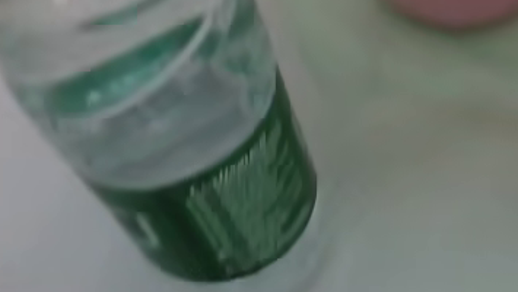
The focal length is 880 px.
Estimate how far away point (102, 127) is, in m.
0.195
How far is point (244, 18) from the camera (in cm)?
20.0
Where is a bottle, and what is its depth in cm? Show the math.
Location: (151, 105)
Opposite edges: (26, 111), (266, 30)
Span in pixels = √((266 - 26)² + (111 - 30)²) = 253 px
Physical span ≈ 5.7 cm
Distance = focal length · physical span / span in pixels = 880 · 5.7 / 253 = 19.8 cm
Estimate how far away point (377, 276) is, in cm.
27.9
